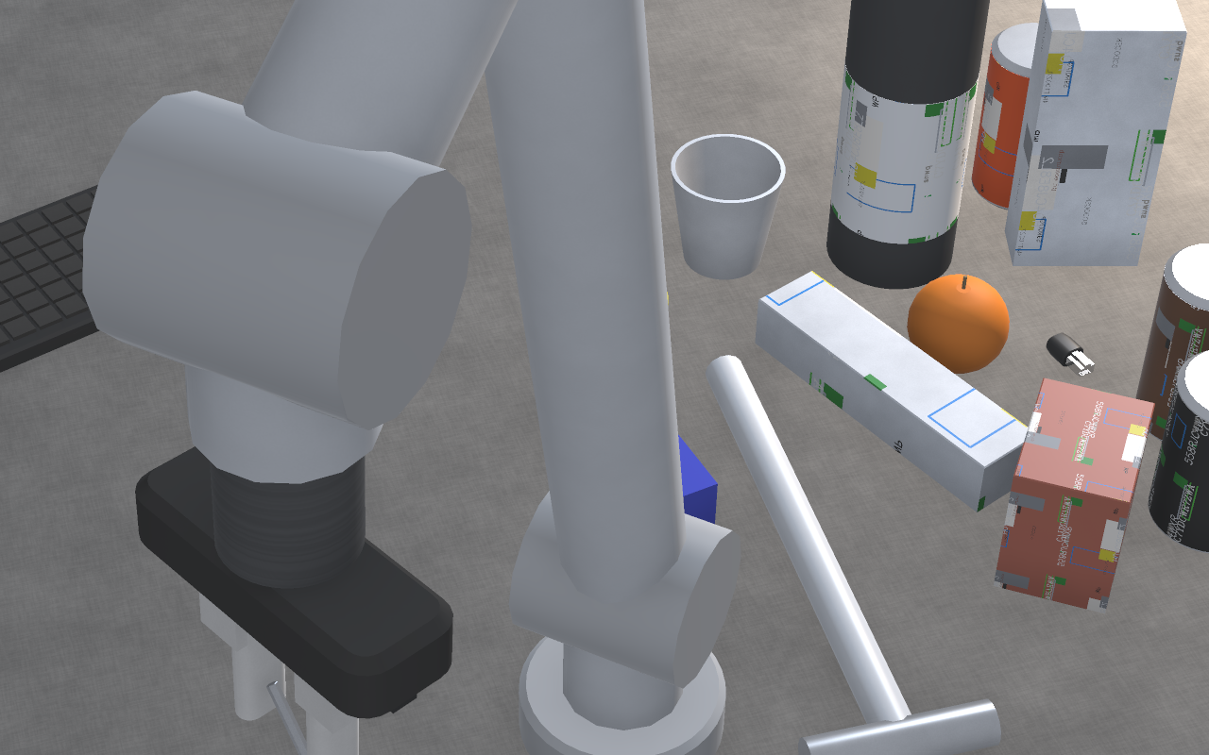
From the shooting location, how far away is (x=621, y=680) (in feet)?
4.26

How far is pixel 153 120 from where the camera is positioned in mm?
783

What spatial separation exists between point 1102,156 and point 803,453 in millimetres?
297

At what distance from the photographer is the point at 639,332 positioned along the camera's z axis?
108.7cm

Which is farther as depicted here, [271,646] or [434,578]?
[434,578]

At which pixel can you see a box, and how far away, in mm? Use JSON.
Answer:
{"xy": [893, 389], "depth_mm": 1531}

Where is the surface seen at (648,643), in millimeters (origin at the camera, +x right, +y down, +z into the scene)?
(23, 137, 1252)

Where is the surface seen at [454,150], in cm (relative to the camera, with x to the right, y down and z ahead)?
(-10.9, -16.6, 177.5)

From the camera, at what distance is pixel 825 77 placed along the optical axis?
1.85 meters

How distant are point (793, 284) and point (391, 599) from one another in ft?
2.57

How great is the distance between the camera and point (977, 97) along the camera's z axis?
1.84 m

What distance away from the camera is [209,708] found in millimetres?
1378

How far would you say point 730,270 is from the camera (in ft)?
5.46

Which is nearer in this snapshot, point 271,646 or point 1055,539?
point 271,646

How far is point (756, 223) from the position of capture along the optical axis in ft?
5.36

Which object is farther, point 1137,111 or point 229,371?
point 1137,111

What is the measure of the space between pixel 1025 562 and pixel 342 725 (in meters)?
0.64

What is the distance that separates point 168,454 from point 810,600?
417 mm
